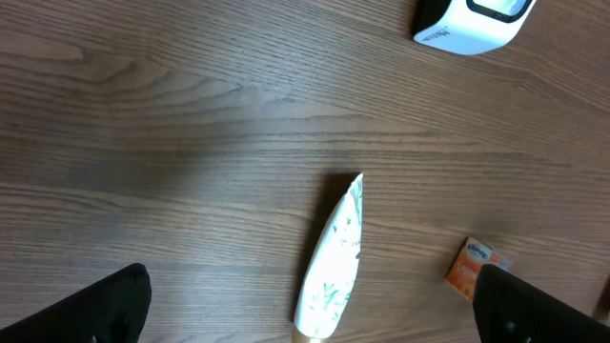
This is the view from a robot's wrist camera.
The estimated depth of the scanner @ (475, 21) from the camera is 0.285 m.
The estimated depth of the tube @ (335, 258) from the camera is 0.325 m.
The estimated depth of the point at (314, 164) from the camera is 0.342 m.
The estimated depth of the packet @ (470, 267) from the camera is 0.429 m.
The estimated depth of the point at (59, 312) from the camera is 0.065 m.
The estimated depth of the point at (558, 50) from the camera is 0.403 m.
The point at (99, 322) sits 0.072 m from the camera.
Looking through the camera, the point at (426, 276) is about 0.438 m away.
